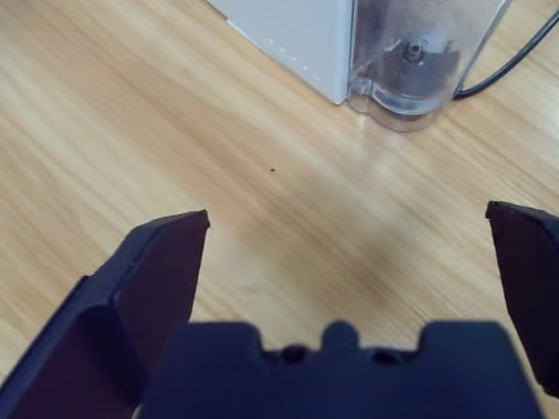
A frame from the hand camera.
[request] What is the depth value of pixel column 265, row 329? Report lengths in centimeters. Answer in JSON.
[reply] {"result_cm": 26.3}
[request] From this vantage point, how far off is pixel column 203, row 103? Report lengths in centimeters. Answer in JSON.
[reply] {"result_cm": 32.4}
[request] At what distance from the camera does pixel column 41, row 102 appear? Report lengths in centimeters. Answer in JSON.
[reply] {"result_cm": 34.1}
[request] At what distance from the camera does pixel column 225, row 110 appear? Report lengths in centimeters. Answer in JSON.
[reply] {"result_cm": 32.0}
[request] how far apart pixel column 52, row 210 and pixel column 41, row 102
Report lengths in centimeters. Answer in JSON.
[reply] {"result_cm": 9.4}
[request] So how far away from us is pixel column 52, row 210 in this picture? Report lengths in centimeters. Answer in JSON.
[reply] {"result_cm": 31.0}
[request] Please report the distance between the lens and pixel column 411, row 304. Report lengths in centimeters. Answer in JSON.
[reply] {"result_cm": 25.5}
